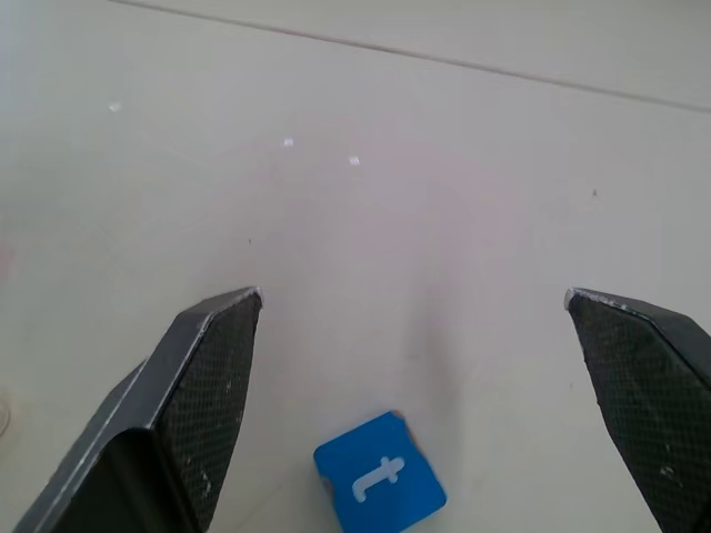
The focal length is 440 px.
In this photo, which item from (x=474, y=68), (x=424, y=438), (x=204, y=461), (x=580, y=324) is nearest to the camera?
(x=204, y=461)

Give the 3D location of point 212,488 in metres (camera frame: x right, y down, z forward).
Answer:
(-0.022, 0.036, 0.070)

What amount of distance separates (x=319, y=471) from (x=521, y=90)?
21.0cm

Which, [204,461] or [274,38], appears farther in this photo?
[274,38]

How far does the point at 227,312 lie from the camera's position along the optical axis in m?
0.081

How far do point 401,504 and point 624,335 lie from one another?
0.075 m

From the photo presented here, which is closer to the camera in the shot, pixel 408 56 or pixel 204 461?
pixel 204 461

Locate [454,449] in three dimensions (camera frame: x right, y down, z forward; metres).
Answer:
(0.033, 0.057, 0.135)

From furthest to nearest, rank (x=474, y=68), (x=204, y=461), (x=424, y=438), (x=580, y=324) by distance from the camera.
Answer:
1. (x=474, y=68)
2. (x=424, y=438)
3. (x=580, y=324)
4. (x=204, y=461)

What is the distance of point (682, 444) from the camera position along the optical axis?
0.064m

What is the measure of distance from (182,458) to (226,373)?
0.061 ft

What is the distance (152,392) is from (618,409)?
8.1cm

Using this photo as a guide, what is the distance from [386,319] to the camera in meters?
0.156

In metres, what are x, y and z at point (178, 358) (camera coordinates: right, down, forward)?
(-0.026, 0.014, 0.066)

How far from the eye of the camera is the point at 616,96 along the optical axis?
0.766ft

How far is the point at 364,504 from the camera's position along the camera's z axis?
4.63 inches

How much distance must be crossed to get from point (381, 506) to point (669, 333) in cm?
8.4

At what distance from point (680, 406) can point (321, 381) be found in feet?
0.324

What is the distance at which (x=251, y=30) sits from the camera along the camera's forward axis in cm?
24.0

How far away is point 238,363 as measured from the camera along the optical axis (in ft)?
0.278

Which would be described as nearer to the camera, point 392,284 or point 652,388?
point 652,388

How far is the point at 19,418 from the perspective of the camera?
5.15 inches

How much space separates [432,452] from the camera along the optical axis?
135 mm
